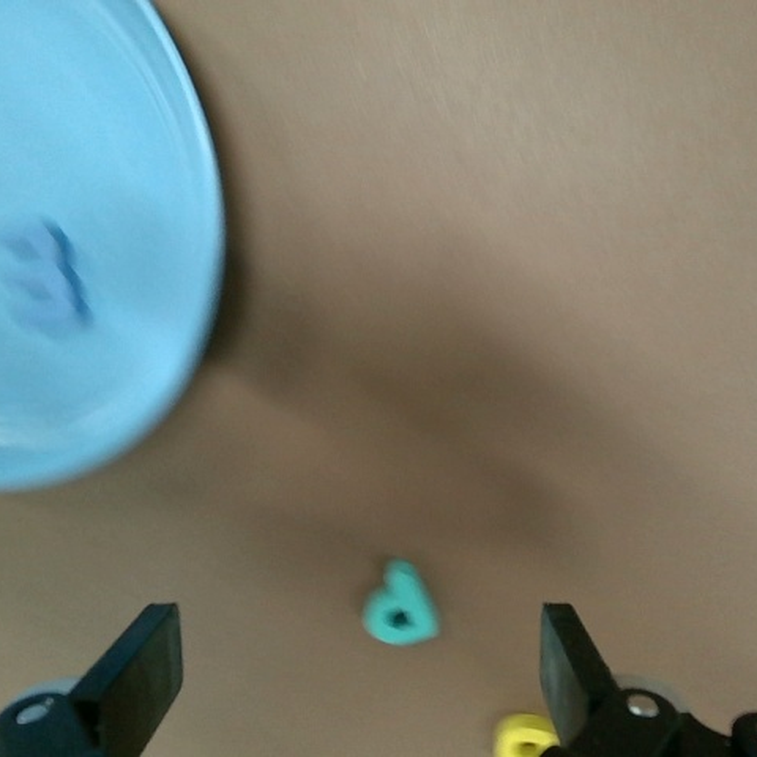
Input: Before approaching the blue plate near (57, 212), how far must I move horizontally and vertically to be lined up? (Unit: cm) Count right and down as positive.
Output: (-10.7, -11.7)
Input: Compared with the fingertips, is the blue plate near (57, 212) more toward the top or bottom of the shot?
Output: top
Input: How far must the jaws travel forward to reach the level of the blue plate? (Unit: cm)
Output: 5.3
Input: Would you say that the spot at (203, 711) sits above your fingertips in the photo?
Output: no
